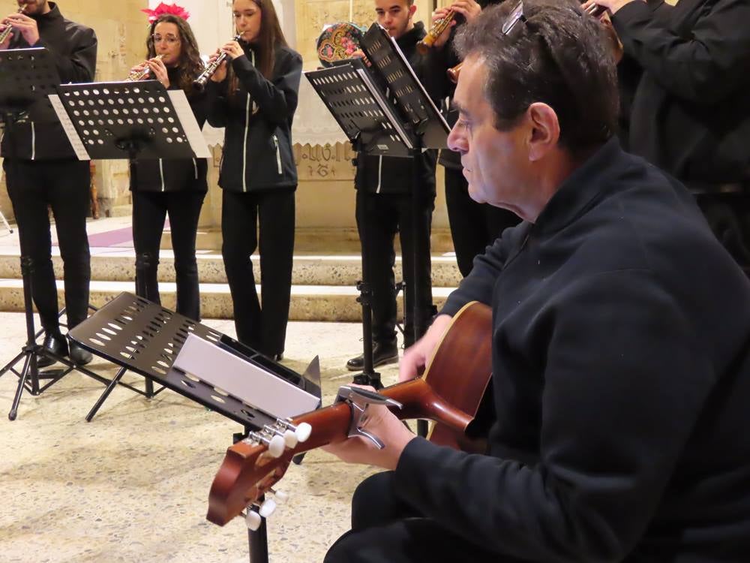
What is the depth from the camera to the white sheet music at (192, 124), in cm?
336.1
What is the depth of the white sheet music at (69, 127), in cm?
368.6
